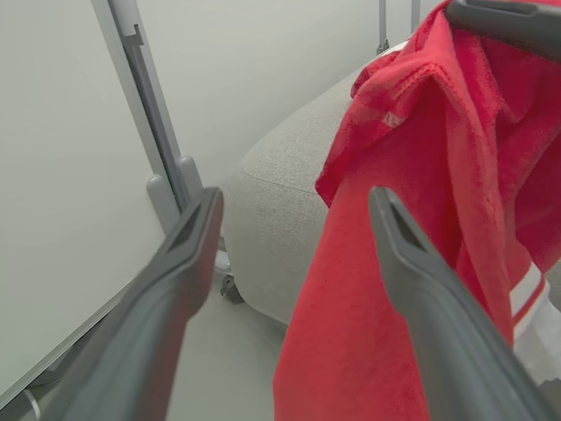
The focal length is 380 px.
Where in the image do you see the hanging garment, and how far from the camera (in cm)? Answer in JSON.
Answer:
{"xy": [431, 161], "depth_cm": 14.4}

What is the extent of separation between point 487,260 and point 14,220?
615 millimetres

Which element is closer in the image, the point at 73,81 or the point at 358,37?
the point at 73,81

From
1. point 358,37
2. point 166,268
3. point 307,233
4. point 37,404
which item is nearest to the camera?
point 166,268

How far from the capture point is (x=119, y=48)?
2.014ft

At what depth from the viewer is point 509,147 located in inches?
5.45

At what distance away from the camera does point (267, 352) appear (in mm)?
675

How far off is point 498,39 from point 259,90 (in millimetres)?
839

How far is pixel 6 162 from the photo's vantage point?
1.729 feet

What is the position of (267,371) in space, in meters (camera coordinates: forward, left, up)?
(0.645, 0.020, -0.259)

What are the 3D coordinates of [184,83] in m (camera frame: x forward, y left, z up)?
(0.734, 0.186, 0.248)

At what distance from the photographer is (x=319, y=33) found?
3.539 ft

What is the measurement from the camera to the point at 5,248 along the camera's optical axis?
0.555 meters

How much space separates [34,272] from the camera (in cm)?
59.8

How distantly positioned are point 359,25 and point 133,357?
1.408 m

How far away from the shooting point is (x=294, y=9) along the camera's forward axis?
3.121ft

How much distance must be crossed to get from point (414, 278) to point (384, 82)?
74 mm

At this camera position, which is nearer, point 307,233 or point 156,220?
point 307,233
